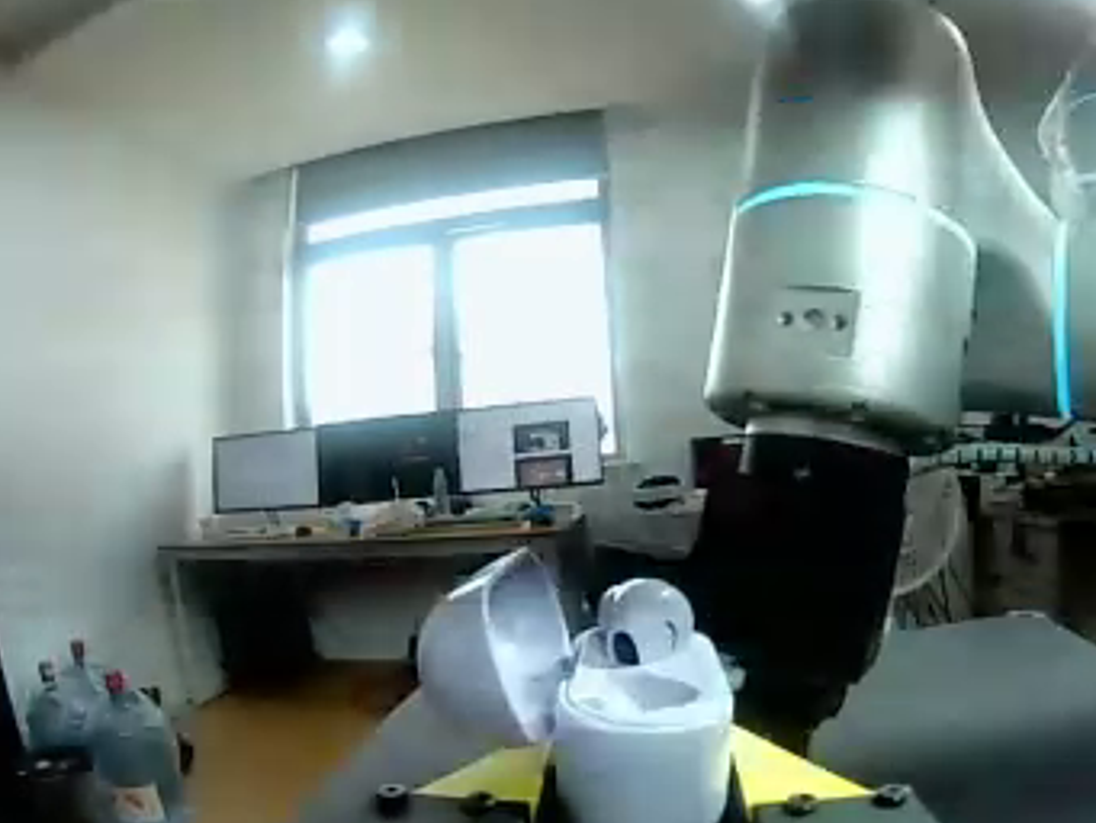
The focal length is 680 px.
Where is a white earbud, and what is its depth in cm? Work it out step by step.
Location: (647, 615)
Edge pixels: (599, 622), (692, 622)
Size in the image = 692 - 599 = 93 px
Actual size ≈ 1.5 cm
Distance = focal length × actual size / size in the image = 680 × 1.5 / 93 = 11.0 cm
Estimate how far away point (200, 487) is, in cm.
258.6
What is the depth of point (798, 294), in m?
0.208
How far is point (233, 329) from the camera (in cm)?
285.6
